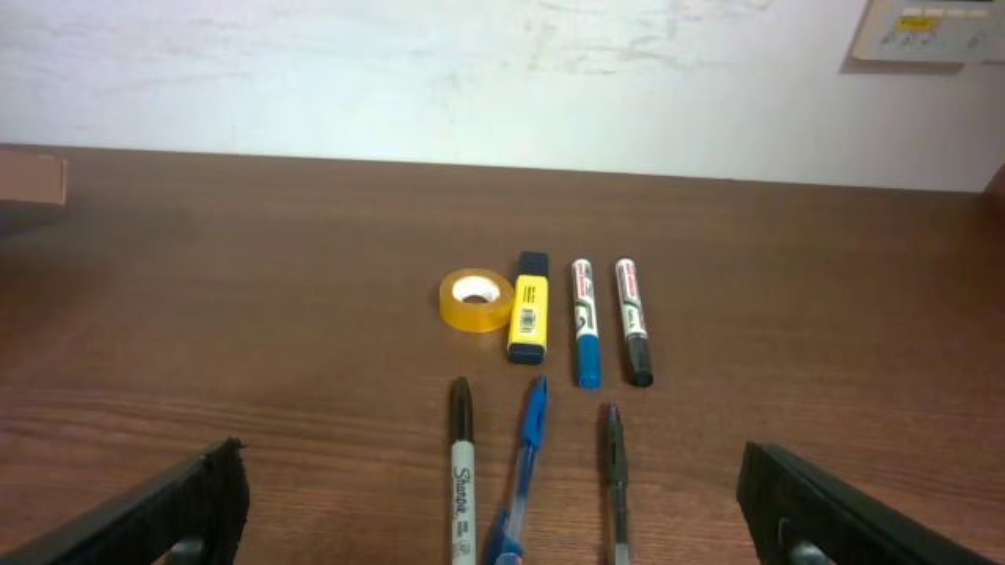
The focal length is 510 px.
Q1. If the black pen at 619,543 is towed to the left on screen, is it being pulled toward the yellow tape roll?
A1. Yes.

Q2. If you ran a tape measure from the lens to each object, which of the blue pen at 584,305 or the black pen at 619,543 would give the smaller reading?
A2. The black pen.

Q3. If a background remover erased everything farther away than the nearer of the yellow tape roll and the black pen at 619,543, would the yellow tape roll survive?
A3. No.

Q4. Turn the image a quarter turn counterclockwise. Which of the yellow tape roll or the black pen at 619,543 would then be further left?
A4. The yellow tape roll.

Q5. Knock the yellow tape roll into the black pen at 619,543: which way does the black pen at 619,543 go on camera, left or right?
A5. Right.

